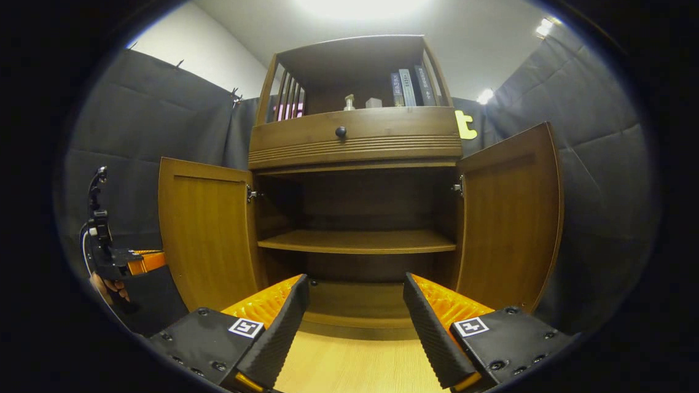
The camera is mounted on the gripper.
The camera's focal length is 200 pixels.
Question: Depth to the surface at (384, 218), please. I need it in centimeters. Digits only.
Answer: 80.5

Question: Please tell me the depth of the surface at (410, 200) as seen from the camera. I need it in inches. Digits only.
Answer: 30.8

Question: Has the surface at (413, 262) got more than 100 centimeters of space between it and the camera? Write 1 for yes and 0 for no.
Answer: 0

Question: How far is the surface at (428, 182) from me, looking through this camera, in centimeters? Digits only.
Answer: 76.9

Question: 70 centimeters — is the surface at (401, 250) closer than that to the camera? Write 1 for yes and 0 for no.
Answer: 1

